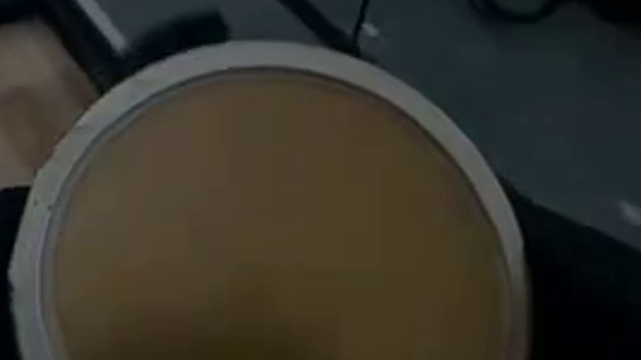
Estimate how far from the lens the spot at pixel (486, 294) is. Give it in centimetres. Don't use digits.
Nine centimetres.
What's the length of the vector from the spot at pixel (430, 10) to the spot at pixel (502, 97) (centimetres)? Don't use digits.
Thirty-three centimetres.
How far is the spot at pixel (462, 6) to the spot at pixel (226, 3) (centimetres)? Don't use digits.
Sixty-five centimetres.
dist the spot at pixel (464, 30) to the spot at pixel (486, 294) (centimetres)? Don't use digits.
Two hundred seven centimetres.
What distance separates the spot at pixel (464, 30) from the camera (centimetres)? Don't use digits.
Two hundred nine centimetres.
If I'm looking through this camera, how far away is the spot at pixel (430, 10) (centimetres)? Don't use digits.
Two hundred twelve centimetres.
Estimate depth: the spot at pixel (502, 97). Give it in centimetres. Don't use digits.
One hundred ninety-four centimetres.
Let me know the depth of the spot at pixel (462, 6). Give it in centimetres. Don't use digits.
Two hundred sixteen centimetres.
